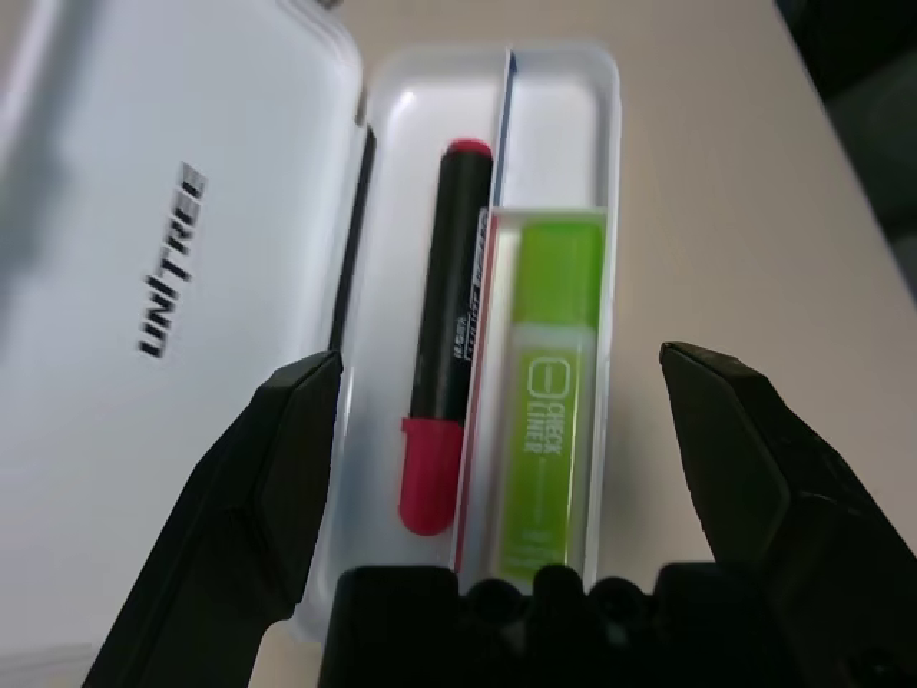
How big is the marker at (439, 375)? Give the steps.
True size: about 12.7 cm
Opposite edges: (420, 533), (469, 139)
Size in pixels = sqrt((469 - 420)^2 + (533 - 139)^2) = 397 px
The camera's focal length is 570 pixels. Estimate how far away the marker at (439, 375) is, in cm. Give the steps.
Depth = focal length * true size / size in pixels = 570 * 12.7 / 397 = 18.2 cm
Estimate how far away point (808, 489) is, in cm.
7.5
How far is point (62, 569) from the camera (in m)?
0.13
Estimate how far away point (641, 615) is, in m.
0.06
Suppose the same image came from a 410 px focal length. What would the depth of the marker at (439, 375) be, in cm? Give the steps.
Depth = focal length * true size / size in pixels = 410 * 12.7 / 397 = 13.1 cm
